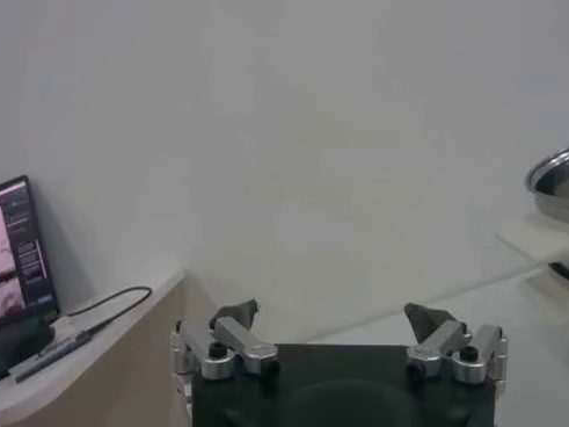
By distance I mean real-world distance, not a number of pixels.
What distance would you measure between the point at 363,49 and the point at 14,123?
645mm

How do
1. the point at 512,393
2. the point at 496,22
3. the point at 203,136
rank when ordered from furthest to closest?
the point at 203,136, the point at 496,22, the point at 512,393

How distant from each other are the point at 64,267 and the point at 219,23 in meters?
0.54

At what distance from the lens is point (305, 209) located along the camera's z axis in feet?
2.15

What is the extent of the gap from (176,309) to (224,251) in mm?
152

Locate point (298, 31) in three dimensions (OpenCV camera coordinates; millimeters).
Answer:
(24, -292, 619)

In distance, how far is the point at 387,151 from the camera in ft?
2.02

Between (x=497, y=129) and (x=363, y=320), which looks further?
(x=363, y=320)

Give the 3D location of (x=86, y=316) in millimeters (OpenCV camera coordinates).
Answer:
(-296, 154, 595)

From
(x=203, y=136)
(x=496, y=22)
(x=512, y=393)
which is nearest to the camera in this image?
(x=512, y=393)

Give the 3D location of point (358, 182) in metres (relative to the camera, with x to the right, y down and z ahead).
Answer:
(0.125, -0.051, 0.632)

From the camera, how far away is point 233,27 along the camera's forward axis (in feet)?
2.10

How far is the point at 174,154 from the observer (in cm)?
69.2

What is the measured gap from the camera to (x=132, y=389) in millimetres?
785

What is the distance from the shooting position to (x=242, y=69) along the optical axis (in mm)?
646

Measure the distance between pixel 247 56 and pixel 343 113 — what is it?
0.18 m

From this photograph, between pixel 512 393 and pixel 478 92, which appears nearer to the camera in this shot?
pixel 512 393

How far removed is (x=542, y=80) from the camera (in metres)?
0.55

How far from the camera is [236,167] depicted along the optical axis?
0.67 metres

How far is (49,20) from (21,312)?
51.8cm

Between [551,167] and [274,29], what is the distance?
1.504ft

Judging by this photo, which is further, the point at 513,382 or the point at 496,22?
the point at 496,22

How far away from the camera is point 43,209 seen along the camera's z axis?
76.1 centimetres
